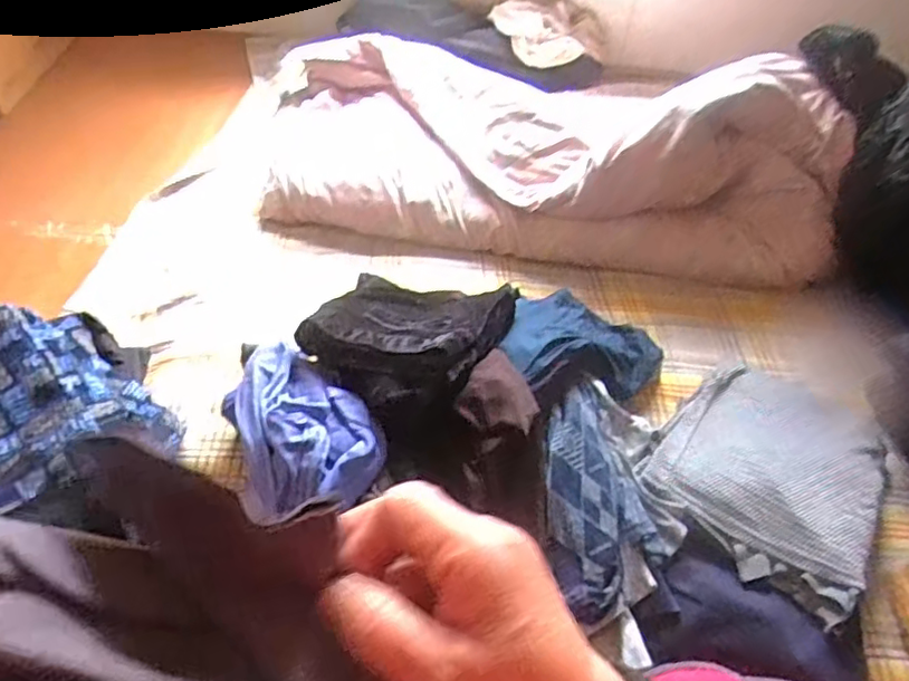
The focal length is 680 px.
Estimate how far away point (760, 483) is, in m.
0.882
